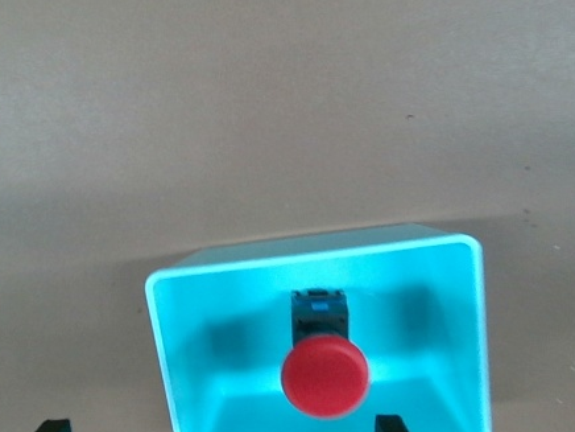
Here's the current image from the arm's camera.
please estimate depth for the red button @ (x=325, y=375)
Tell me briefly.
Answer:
Approximately 21.6 cm.
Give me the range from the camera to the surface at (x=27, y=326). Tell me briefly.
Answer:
29.4 cm or so.
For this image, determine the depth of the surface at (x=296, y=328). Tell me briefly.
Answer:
Somewhere near 24.5 cm.
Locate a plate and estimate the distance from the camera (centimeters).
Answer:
I don't see any plate in this image.
